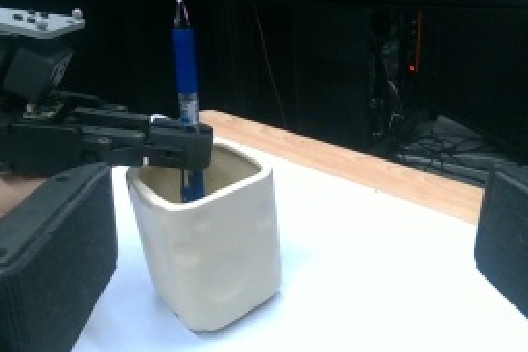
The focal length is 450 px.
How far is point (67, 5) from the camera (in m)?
1.297
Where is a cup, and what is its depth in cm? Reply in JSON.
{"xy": [208, 241], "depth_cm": 27.7}
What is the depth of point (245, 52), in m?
1.725
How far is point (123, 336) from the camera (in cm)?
31.8
